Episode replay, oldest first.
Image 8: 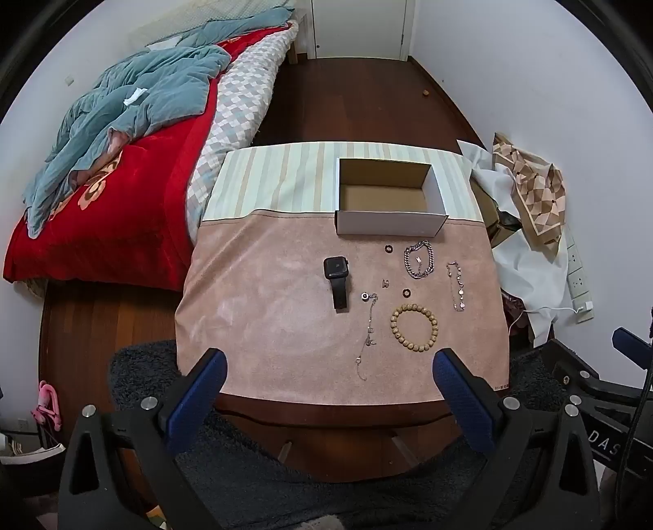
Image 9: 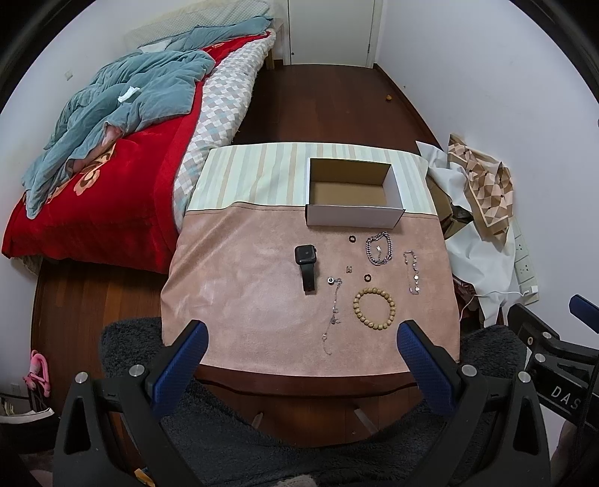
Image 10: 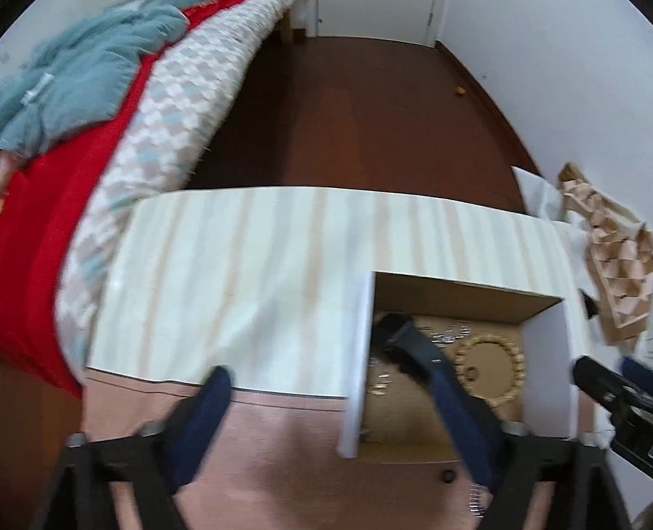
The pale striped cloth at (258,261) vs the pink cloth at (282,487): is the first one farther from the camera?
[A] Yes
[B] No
A
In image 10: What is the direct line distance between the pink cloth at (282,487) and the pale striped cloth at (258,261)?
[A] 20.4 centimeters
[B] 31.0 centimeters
A
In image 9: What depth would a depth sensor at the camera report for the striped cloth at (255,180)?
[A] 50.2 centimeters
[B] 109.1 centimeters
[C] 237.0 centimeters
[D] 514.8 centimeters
A
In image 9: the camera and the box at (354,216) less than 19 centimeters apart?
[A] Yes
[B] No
B
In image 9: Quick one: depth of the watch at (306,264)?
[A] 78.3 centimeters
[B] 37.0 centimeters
B
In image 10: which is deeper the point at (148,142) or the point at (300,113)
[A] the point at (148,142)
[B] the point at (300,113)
B
